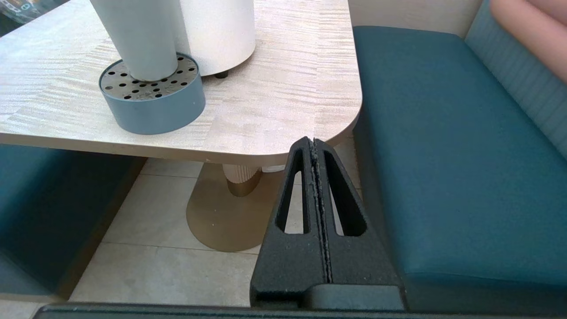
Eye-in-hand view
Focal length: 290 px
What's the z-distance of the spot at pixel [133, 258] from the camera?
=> 93.6 centimeters
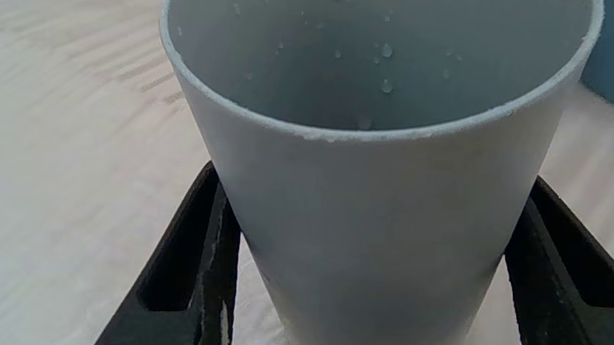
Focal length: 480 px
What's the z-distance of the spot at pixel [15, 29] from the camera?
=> 38.1 centimeters
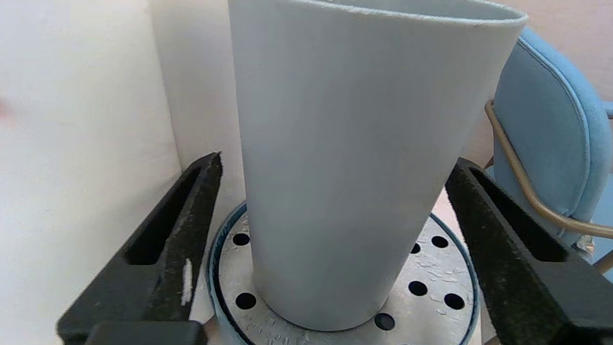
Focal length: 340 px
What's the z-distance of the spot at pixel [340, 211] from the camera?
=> 9.5 centimeters
